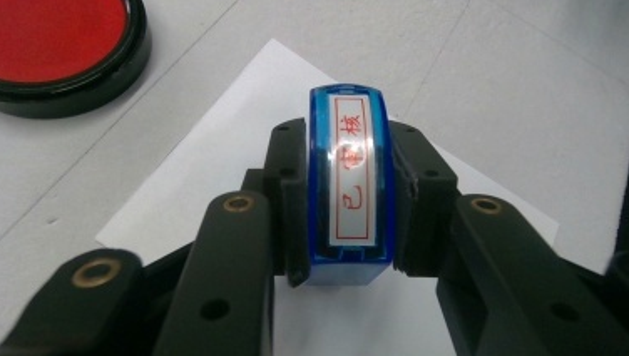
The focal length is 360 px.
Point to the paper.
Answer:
(472,186)

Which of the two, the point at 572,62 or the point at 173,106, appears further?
the point at 572,62

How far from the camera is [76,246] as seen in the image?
0.383 feet

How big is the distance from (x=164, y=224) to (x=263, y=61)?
7.9 centimetres

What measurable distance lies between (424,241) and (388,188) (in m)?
0.017

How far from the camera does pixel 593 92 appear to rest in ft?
0.616

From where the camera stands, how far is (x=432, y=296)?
0.132 metres

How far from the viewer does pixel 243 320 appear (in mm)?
51

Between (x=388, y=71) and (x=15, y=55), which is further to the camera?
(x=388, y=71)

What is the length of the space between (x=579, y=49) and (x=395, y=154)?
17.0 cm

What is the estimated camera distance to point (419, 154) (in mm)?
96

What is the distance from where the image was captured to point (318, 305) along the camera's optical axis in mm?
124

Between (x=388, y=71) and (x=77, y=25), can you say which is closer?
(x=77, y=25)

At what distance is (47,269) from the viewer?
11.3 centimetres

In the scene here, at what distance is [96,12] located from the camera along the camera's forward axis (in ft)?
0.447

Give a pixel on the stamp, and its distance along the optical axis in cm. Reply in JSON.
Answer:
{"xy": [348, 193], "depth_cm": 9.7}

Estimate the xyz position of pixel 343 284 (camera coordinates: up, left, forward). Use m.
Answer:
(-0.037, -0.010, 0.125)

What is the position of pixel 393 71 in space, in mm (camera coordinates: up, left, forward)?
(49, -37, 167)

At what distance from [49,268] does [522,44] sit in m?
0.231
